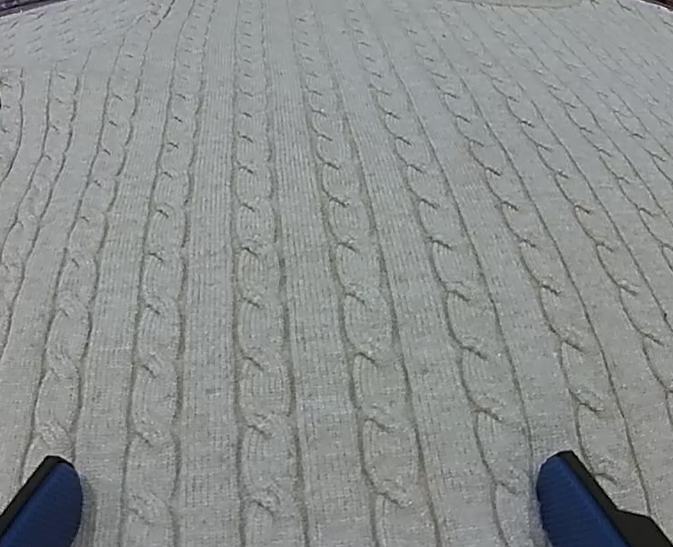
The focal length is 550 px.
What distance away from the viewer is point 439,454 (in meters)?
0.11

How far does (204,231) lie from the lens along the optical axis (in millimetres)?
157

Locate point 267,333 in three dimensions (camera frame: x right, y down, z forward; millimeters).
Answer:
(-17, 15, 134)

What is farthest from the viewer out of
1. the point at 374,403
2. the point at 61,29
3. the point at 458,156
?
the point at 61,29

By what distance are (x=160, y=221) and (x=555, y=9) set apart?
1.037 ft

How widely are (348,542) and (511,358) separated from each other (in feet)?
0.20

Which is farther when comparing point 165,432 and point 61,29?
point 61,29

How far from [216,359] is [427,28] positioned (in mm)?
230

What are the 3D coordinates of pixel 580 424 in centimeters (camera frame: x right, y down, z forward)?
(5.8, 3.5, 11.7)

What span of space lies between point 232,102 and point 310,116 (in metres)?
0.03

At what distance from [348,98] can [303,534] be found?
16.8 centimetres

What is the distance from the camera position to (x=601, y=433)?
0.378 ft

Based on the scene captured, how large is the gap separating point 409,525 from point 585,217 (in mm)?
118

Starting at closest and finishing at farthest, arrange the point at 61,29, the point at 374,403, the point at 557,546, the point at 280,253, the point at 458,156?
the point at 557,546 < the point at 374,403 < the point at 280,253 < the point at 458,156 < the point at 61,29

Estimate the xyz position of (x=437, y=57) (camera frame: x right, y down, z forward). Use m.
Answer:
(0.050, -0.105, 0.248)

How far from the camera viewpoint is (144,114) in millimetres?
203

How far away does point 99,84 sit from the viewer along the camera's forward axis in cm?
22.0

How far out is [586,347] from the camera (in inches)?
5.19

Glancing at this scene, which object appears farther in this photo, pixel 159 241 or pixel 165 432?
pixel 159 241

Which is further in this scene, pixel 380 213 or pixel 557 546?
pixel 380 213

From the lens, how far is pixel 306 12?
0.29m

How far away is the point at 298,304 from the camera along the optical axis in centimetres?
14.0

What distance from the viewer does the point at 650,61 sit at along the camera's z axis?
28.2 centimetres
